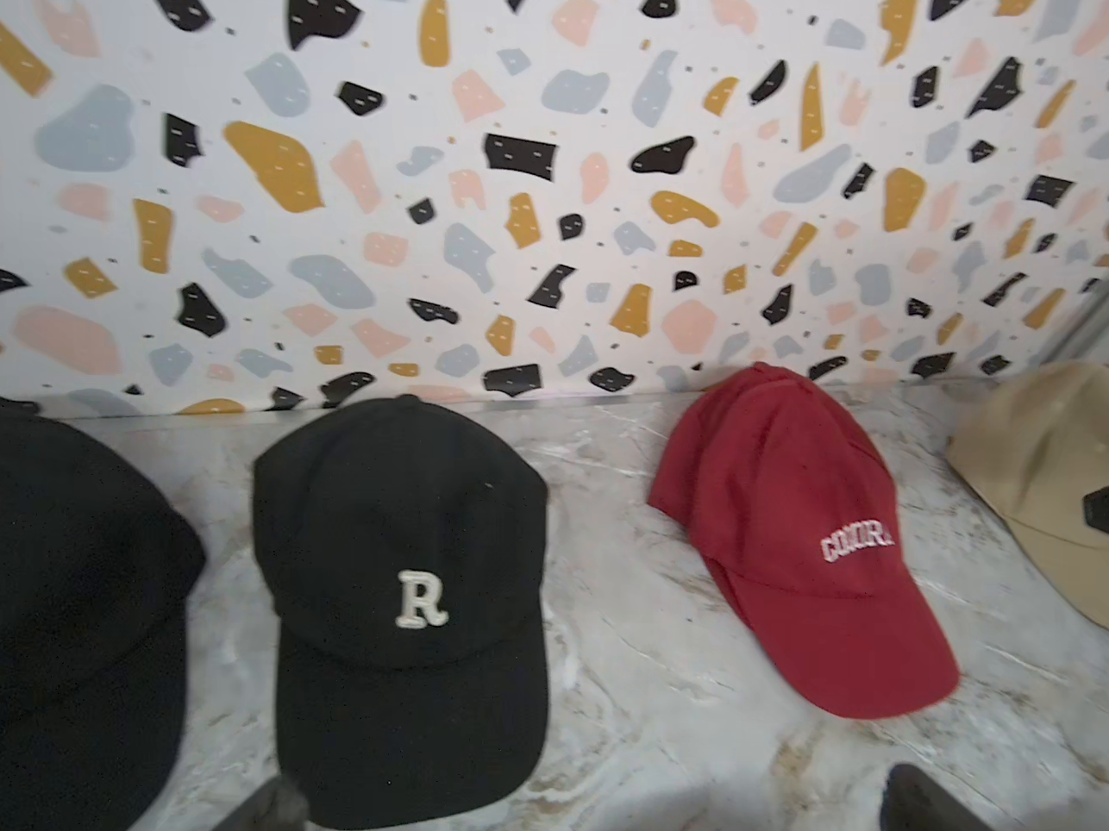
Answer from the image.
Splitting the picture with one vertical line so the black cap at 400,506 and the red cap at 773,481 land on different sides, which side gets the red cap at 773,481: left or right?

right

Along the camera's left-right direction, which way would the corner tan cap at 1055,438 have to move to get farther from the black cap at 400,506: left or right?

right

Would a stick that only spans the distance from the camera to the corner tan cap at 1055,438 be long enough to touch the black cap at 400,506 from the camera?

yes

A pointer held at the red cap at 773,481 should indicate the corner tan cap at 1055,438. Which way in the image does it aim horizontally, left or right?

right

